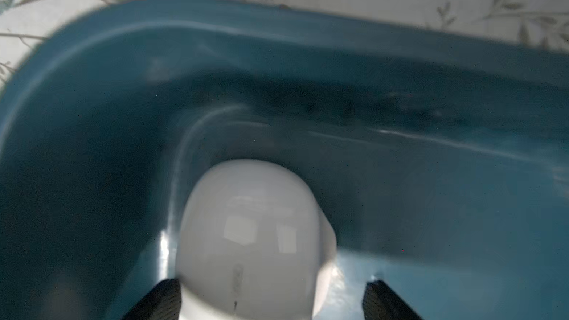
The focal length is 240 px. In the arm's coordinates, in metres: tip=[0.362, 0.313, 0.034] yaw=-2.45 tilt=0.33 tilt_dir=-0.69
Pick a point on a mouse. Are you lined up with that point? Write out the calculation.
Mouse: at (249, 238)
Spot straight below the gripper: (277, 293)
Gap right in the image ~ -0.009 m
Gap up in the image ~ 0.023 m
Image right, in the arm's axes = (cos(yaw), sin(yaw)) = (cos(-2.45), sin(-2.45)) = (-0.770, -0.638)
Image up, in the arm's axes = (-sin(yaw), cos(yaw)) = (0.638, -0.770)
Move = gap right * image right + gap up * image up = -0.009 * (-0.770, -0.638) + 0.023 * (0.638, -0.770) = (0.022, -0.012) m
Target = tip + move = (0.362, 0.313) + (0.022, -0.012) = (0.384, 0.301) m
Length of the move = sqrt(0.022**2 + (-0.012)**2) = 0.025 m
Lined up (within 0.02 m)? 0.025 >= 0.02, so no
